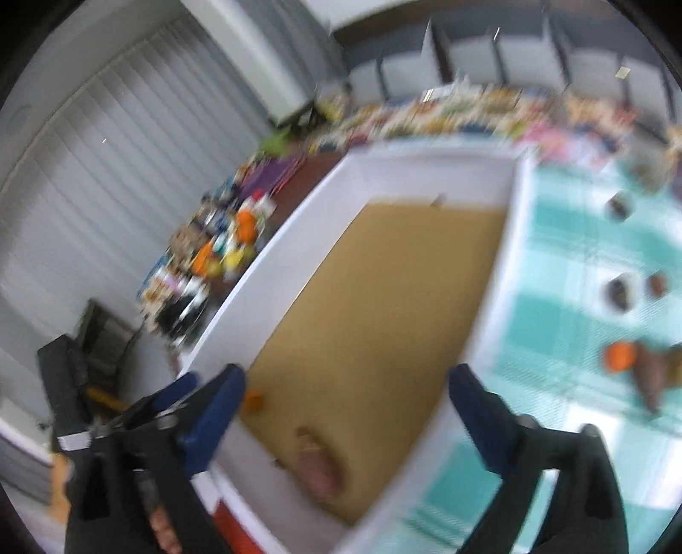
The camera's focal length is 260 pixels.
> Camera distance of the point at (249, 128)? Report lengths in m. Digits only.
2.49
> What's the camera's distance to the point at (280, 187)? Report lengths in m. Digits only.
0.99
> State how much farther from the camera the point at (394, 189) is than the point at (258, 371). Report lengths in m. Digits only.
0.06
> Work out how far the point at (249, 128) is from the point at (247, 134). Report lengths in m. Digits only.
0.07
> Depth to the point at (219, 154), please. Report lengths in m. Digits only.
2.40
